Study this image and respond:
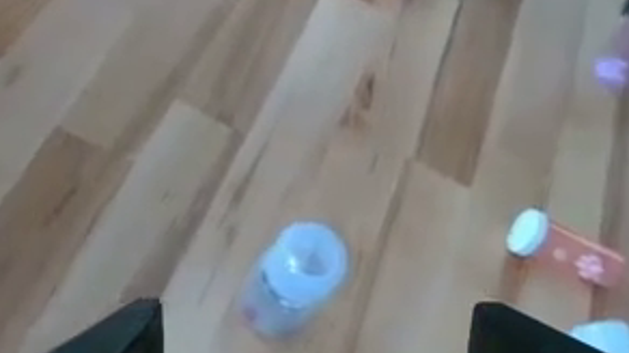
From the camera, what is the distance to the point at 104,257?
32.2 cm

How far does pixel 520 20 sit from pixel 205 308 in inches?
13.04

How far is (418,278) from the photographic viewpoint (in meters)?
0.38

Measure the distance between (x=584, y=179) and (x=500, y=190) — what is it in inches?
2.74

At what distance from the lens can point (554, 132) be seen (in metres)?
0.48

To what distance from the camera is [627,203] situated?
18.35 inches

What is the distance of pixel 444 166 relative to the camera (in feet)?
1.40

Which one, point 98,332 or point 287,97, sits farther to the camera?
point 287,97

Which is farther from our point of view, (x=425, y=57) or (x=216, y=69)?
(x=425, y=57)

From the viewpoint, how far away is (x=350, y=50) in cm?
44.7

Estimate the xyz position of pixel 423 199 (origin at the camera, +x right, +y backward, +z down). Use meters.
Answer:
(0.062, -0.408, 0.013)

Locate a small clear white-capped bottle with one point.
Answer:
(296, 276)

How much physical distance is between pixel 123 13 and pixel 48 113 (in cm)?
8.3

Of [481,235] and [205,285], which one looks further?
[481,235]

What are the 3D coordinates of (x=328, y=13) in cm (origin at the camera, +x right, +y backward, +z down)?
(0.8, -45.8, -10.4)

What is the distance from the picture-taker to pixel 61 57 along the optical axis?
370 millimetres

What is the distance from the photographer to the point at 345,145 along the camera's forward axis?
40.8 cm

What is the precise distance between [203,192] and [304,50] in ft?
0.41
